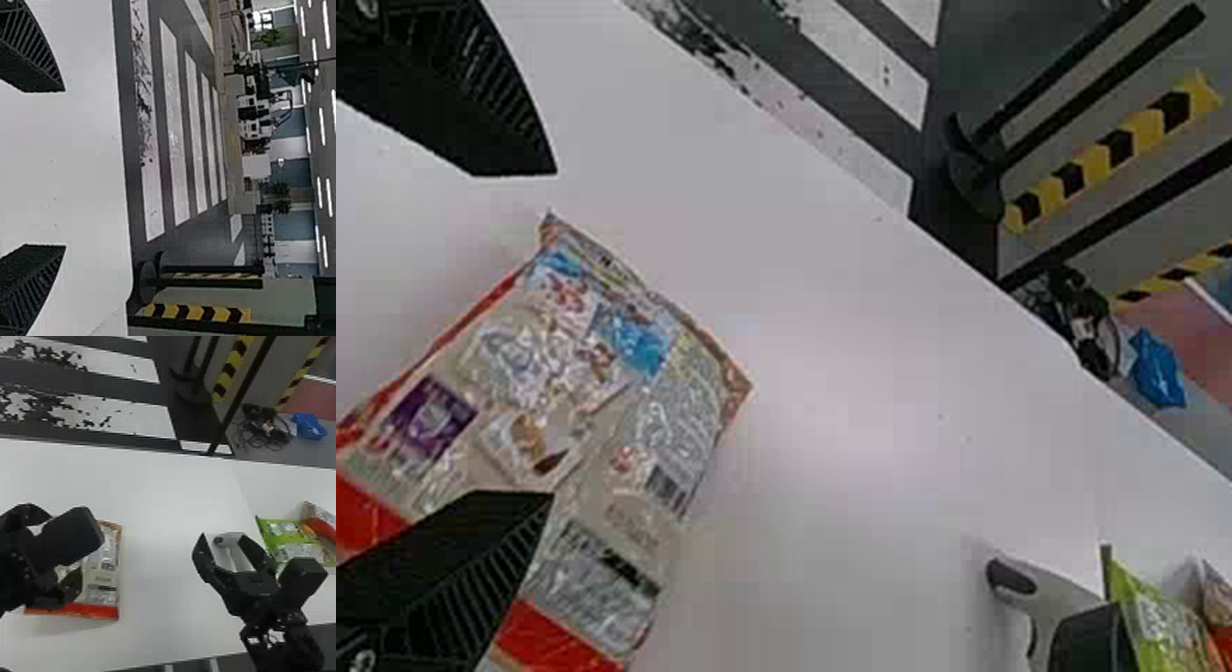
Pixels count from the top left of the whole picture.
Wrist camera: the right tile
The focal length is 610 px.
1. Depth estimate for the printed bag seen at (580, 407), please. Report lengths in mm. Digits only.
306
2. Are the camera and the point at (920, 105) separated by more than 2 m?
Yes
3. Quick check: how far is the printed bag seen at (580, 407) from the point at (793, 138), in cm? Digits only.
38.4
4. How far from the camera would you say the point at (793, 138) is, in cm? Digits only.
59.3
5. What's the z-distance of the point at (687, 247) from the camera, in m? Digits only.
0.457
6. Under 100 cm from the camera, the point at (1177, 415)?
No
